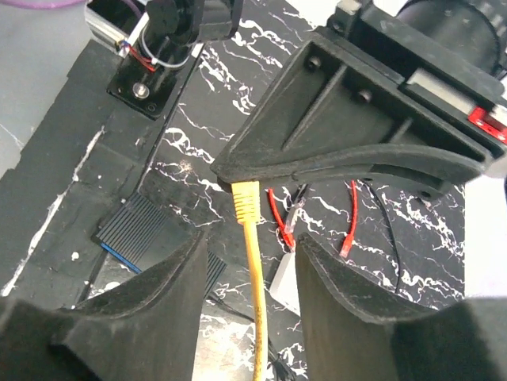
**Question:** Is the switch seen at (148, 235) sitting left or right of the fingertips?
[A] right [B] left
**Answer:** B

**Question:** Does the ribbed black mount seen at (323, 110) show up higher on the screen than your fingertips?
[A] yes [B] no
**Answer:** A

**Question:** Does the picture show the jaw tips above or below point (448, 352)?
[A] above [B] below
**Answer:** A

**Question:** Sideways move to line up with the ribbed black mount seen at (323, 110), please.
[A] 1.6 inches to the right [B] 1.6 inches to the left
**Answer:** A

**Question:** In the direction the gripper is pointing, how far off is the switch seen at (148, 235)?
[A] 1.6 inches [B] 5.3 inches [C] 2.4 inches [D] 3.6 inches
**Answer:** B

